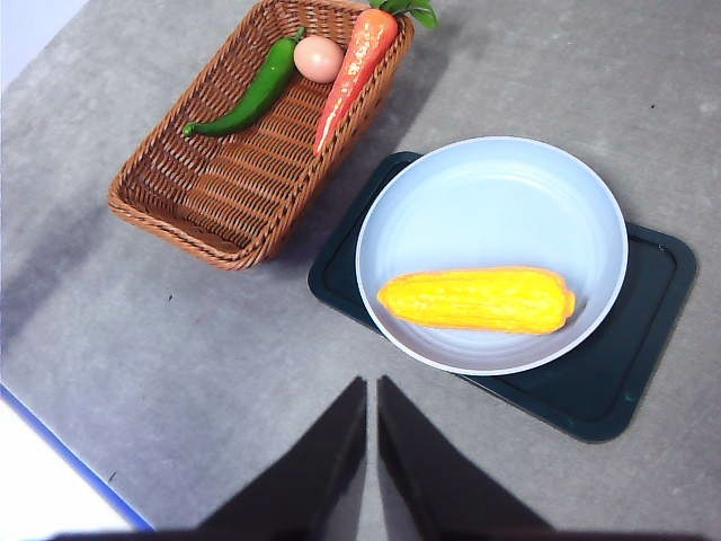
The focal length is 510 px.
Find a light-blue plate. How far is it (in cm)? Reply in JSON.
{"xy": [487, 202], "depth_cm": 42.6}
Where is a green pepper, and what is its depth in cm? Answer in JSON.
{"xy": [272, 79], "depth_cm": 52.6}
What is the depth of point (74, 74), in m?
0.697
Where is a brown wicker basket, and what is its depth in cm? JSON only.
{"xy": [227, 197], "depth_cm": 50.4}
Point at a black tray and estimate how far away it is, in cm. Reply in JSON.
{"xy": [587, 393], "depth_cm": 34.4}
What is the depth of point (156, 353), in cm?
45.7
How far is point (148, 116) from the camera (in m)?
0.612
